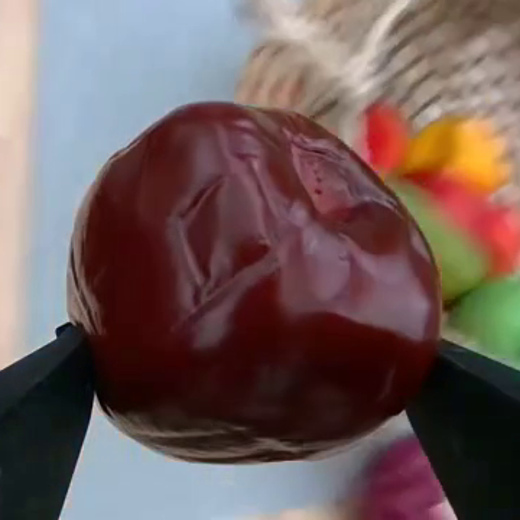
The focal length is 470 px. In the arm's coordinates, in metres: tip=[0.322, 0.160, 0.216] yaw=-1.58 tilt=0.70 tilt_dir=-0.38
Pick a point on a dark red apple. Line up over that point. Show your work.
Dark red apple: pixel (254, 282)
Where the gripper would land: (254, 342)
Error right in the image: about -0.013 m
Error up in the image: about 0.005 m
Image right, in the arm's axes = (cos(yaw), sin(yaw)) = (cos(-1.58), sin(-1.58)) = (-0.009, -1.000)
Image up, in the arm's axes = (-sin(yaw), cos(yaw)) = (1.000, -0.009)
Move = error right * image right + error up * image up = -0.013 * (-0.009, -1.000) + 0.005 * (1.000, -0.009) = (0.005, 0.013) m
Goal = tip + move = (0.322, 0.160) + (0.005, 0.013) = (0.327, 0.173) m
Distance to move = sqrt(0.005^2 + 0.013^2) = 0.014 m
Lined up before the move (within 0.02 m)? 0.014 < 0.02, so yes
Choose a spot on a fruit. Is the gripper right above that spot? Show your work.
Fruit: pixel (101, 360)
Where the gripper would land: (254, 342)
Error right in the image: about -0.035 m
Error up in the image: about -0.005 m
Image right, in the arm's axes = (cos(yaw), sin(yaw)) = (cos(-1.58), sin(-1.58)) = (-0.009, -1.000)
Image up, in the arm's axes = (-sin(yaw), cos(yaw)) = (1.000, -0.009)
Move = error right * image right + error up * image up = -0.035 * (-0.009, -1.000) + (-0.005) * (1.000, -0.009) = (-0.005, 0.035) m
Goal = tip + move = (0.322, 0.160) + (-0.005, 0.035) = (0.317, 0.195) m
Distance to move = sqrt((-0.005)^2 + 0.035^2) = 0.035 m
Lined up (within 0.02 m)? 0.035 >= 0.02, so no
